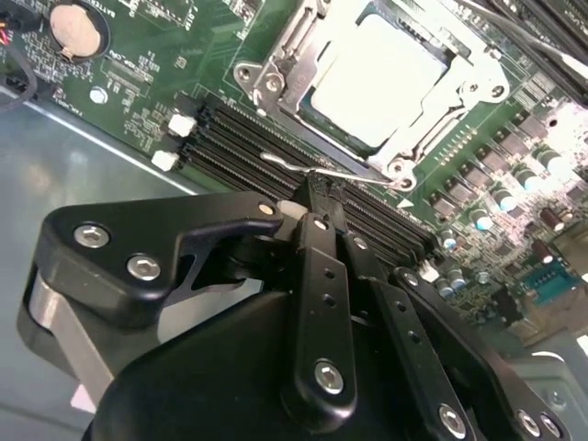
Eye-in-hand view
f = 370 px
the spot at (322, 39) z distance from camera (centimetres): 14.2
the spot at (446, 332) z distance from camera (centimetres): 10.0
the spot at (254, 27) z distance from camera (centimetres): 14.7
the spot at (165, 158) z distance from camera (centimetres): 16.5
